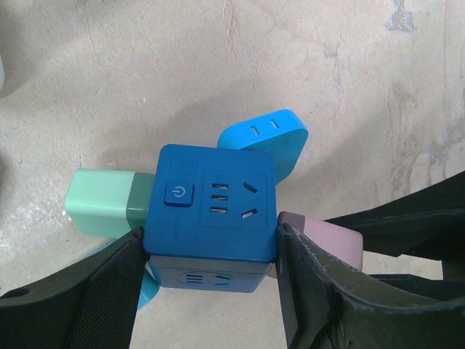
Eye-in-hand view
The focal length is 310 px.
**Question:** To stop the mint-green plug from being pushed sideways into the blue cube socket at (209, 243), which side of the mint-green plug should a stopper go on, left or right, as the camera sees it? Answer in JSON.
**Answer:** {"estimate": "right"}

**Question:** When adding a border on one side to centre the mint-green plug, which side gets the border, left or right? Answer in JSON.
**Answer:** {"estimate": "left"}

